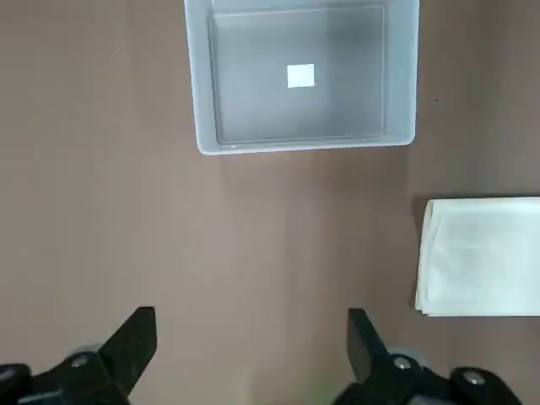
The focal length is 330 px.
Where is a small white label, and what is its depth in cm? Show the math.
Pixel: (300, 75)
Edge pixels: (288, 76), (314, 75)
Size in pixels = √((314 - 288)² + (76 - 75)²) = 26 px
True size ≈ 4.5 cm
Depth = focal length × true size / size in pixels = 330 × 4.5 / 26 = 57.1 cm
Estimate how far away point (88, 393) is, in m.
0.077
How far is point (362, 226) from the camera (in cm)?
60.5
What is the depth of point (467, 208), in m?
0.587
